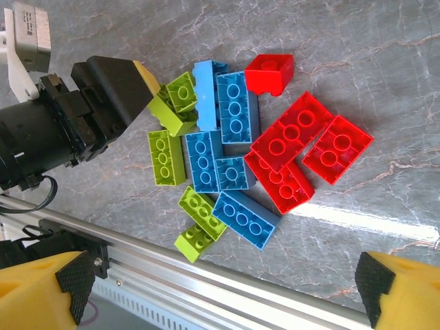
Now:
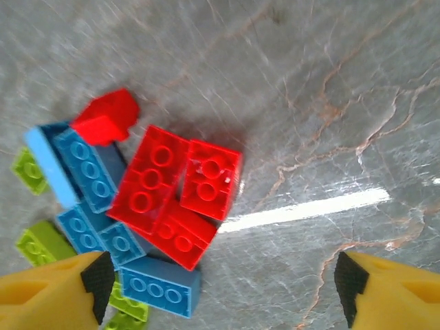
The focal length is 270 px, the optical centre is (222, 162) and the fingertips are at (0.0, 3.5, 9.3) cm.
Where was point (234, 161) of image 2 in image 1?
[366, 143]
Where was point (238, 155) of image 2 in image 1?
[371, 140]
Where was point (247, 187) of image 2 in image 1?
[356, 167]
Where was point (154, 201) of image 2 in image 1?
[286, 150]
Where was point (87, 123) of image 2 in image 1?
[256, 72]
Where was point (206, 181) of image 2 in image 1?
[332, 151]
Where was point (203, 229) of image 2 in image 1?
[307, 186]
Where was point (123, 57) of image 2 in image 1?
[298, 29]
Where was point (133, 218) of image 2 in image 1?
[267, 156]
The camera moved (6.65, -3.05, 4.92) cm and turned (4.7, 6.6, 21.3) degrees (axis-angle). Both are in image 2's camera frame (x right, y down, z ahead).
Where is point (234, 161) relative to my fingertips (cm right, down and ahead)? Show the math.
Match in image 1: (366, 143)
Lens distortion: small
Without the rotation = (366, 143) rotated by (-4.7, -6.6, -21.3) degrees = (316, 123)
Shift in x = 316 − 234 = 82 px
Pixels from centre = 316 − 222 = 94 px
Depth = (focal length × move right − pixels from centre × move ahead) / shift = (270 × 6.65 − 94 × 4.92) / 82 = (1795.5 − 462.48) / 82 = 1333.02 / 82 = 16.3 cm
Right of the camera = (x − centre x) × depth / focal length = (234 − 222) × 16.3 / 270 = 0.7 cm
Down from the camera = (y − centre y) × depth / focal length = (161 − 162) × 16.3 / 270 = -0.1 cm
From the fingertips = (right, down, depth) − fingertips = (0.7, -0.1, 16.3) − (0.0, 3.5, 9.3) = (0.7, -3.6, 7.0) cm
Between the fingers? no
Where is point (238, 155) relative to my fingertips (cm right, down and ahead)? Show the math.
Match in image 1: (371, 140)
Lens distortion: small
Without the rotation = (371, 140) rotated by (-4.7, -6.6, -21.3) degrees = (319, 118)
Shift in x = 319 − 238 = 81 px
Pixels from centre = 319 − 222 = 97 px
Depth = (focal length × move right − pixels from centre × move ahead) / shift = (270 × 6.65 − 97 × 4.92) / 81 = (1795.5 − 477.24) / 81 = 1318.26 / 81 = 16.3 cm
Right of the camera = (x − centre x) × depth / focal length = (238 − 222) × 16.3 / 270 = 1.0 cm
Down from the camera = (y − centre y) × depth / focal length = (155 − 162) × 16.3 / 270 = -0.4 cm
From the fingertips = (right, down, depth) − fingertips = (1.0, -0.4, 16.3) − (0.0, 3.5, 9.3) = (1.0, -3.9, 7.0) cm
Between the fingers? no
